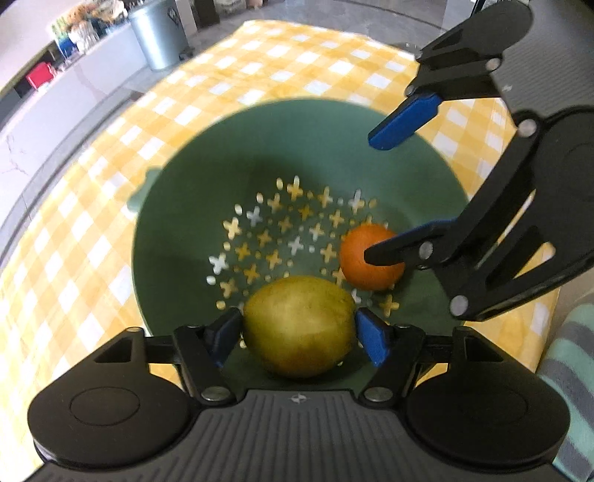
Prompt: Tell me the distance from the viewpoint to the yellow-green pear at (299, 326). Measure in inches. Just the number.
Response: 4.9

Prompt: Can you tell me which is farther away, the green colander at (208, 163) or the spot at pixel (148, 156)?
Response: spot at pixel (148, 156)

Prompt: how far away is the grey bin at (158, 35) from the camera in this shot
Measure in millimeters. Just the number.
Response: 910

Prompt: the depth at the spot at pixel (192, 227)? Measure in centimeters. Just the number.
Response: 18.2

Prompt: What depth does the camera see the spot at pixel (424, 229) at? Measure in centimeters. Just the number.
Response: 10.4

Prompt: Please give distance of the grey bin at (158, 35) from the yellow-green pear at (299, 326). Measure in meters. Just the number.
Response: 1.478

